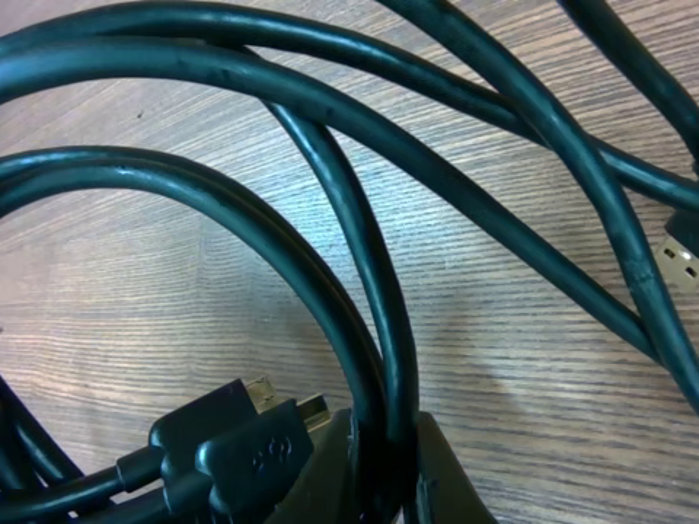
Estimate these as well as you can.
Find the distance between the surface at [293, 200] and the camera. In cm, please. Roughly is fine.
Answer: Approximately 21 centimeters.
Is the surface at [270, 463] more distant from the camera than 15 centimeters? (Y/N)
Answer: N
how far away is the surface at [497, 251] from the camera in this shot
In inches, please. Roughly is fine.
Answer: I'd say 6 inches.
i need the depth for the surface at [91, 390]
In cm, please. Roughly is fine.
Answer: 28 centimeters.
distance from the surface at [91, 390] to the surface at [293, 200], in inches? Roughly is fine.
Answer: Approximately 7 inches.
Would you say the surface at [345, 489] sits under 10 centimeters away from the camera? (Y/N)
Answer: Y
